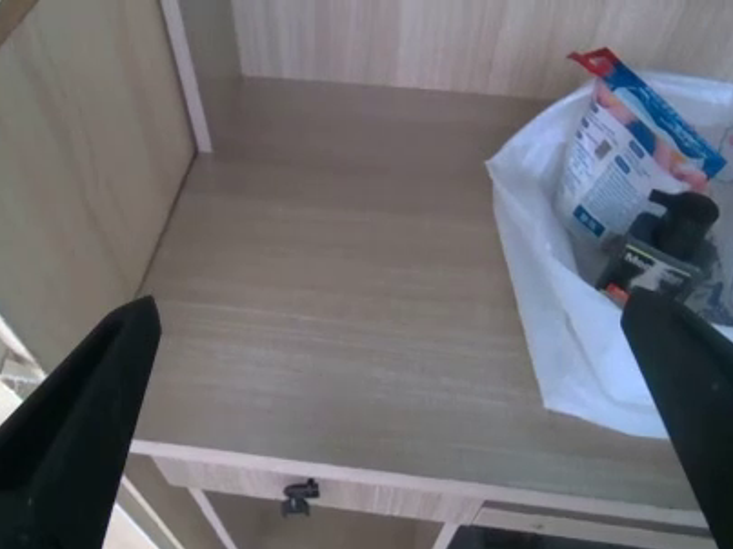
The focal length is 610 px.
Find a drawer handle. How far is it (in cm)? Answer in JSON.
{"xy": [299, 491], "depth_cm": 48.5}
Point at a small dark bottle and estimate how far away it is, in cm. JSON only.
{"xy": [653, 257], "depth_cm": 43.5}
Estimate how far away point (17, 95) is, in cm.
33.7
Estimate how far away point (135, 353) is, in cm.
11.7
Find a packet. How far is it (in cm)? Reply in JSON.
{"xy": [637, 151], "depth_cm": 48.5}
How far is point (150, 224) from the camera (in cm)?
54.3
